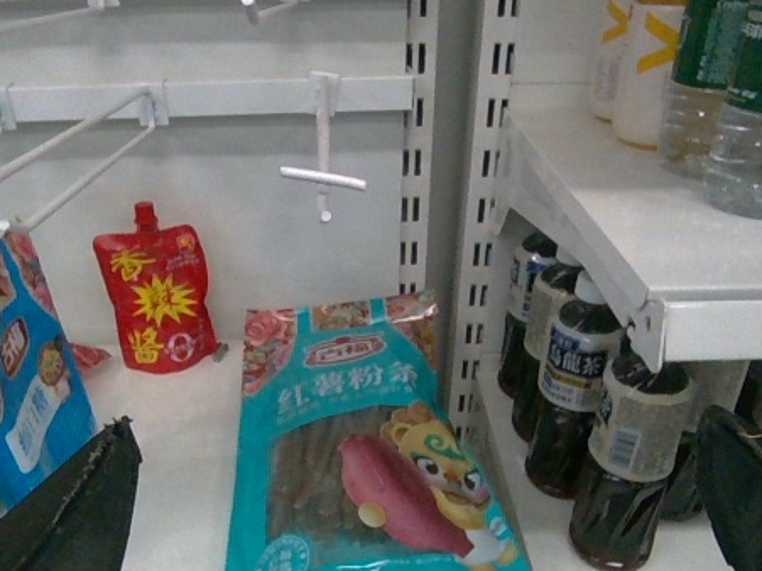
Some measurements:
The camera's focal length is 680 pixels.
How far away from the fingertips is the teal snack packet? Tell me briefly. Estimated at 15.7 inches.
